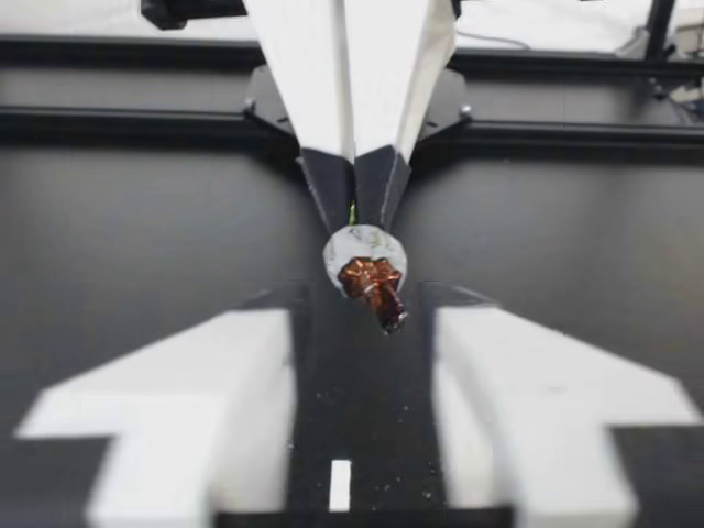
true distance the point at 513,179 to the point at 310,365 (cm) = 25
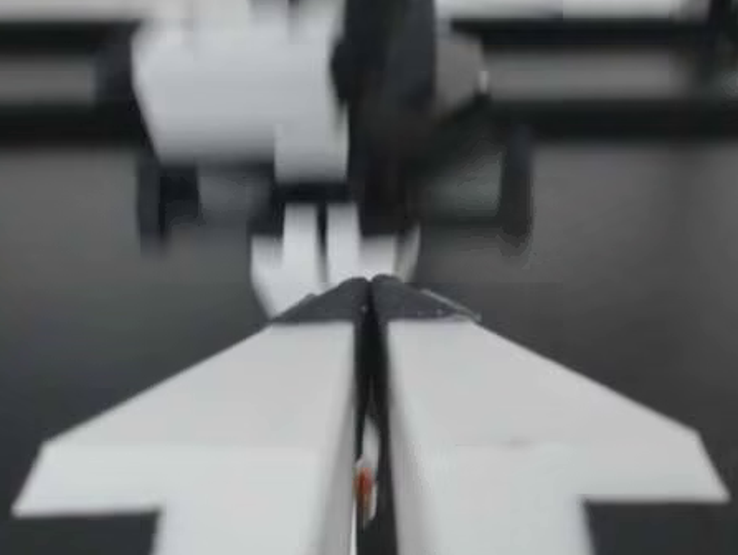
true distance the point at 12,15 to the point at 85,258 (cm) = 38
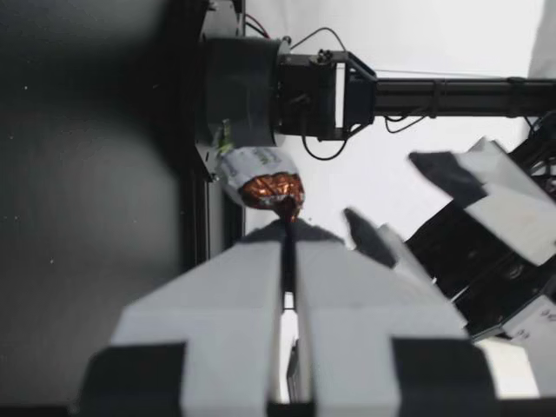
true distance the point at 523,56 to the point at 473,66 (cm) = 9
